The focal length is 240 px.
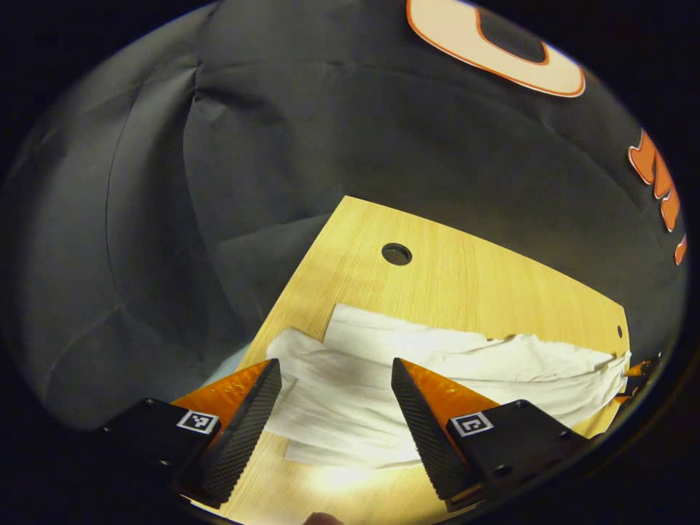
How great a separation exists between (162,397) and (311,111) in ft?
2.922

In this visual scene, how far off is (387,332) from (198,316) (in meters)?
0.460

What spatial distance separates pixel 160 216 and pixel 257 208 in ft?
0.559

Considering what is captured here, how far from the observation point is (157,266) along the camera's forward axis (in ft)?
0.981

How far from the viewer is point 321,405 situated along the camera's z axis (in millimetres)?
171

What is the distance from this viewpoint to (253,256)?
43.4cm

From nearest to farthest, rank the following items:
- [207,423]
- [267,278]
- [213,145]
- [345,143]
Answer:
[207,423] → [213,145] → [345,143] → [267,278]

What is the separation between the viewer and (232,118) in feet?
0.785

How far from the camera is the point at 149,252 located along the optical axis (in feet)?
0.890

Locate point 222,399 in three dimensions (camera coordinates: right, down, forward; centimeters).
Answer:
(-5.7, 7.1, 7.7)

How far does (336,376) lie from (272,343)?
7.2 cm

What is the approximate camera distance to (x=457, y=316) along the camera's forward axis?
25.8 cm

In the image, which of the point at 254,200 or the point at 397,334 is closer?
the point at 397,334

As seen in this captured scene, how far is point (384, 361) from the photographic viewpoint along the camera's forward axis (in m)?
0.206

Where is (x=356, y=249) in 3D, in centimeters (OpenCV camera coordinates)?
(0.9, -2.1, 31.8)

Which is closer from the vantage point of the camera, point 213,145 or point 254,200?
point 213,145

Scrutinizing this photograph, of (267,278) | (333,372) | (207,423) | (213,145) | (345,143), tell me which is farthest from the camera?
(267,278)

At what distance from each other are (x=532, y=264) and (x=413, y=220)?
0.273m

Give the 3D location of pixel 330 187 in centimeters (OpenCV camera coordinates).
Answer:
(-3.3, -15.2, 39.2)

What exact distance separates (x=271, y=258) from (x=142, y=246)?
256mm

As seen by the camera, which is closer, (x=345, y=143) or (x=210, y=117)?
(x=210, y=117)

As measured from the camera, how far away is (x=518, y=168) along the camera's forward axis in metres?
0.253

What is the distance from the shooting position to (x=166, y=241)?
0.296m
